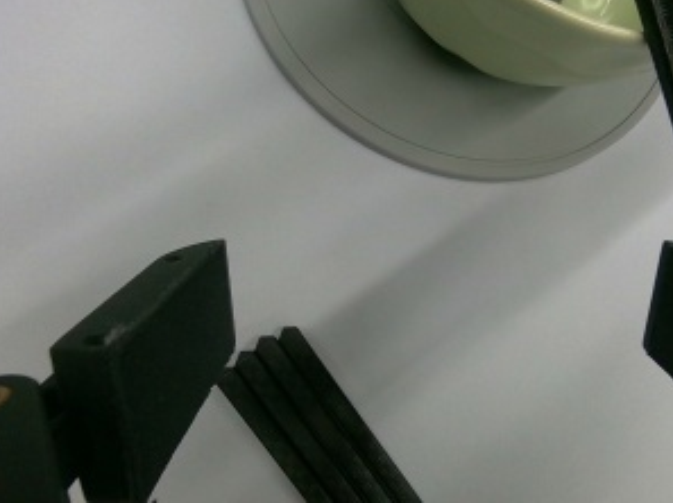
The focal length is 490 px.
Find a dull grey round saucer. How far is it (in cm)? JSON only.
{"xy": [472, 125], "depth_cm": 15.5}
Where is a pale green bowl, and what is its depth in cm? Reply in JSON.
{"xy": [542, 44], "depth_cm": 10.5}
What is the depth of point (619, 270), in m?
0.16
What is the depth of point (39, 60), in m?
0.14
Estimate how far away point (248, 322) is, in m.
0.14
